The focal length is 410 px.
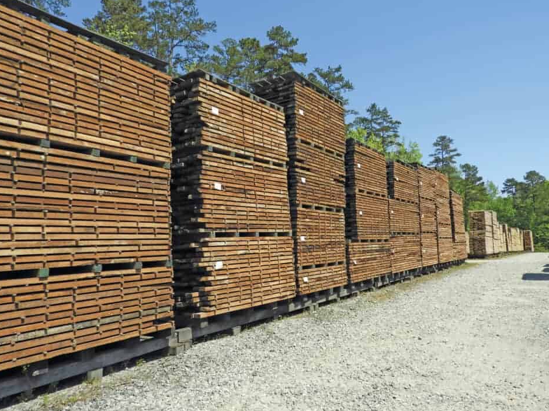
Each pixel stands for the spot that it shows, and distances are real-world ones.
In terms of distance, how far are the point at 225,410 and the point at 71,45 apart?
492 centimetres

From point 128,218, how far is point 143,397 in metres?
2.40

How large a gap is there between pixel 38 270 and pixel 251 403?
9.46ft

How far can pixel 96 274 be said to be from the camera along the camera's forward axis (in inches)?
212

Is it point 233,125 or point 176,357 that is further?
point 233,125

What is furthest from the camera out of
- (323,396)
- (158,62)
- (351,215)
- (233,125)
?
(351,215)

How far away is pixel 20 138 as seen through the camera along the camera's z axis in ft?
16.1

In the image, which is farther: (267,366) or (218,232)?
(218,232)

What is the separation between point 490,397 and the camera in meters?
4.37

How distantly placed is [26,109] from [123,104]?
1383 mm

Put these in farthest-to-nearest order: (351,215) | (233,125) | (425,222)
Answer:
(425,222) → (351,215) → (233,125)

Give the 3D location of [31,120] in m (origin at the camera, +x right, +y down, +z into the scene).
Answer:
(-2.89, -1.01, 4.94)

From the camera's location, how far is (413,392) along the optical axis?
4.57 metres

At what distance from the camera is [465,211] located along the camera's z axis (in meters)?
65.1

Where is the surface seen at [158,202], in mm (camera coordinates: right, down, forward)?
(-1779, -53, 6342)

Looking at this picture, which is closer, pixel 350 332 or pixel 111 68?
pixel 111 68

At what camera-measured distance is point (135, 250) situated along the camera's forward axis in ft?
19.4

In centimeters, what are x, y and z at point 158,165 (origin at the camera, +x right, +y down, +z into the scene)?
(-185, -63, 659)

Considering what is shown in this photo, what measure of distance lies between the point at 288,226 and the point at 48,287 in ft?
17.3

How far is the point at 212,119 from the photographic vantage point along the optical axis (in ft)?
24.7

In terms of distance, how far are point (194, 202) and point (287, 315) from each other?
3.68 metres

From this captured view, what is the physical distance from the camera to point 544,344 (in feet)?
21.0

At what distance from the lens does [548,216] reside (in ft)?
219
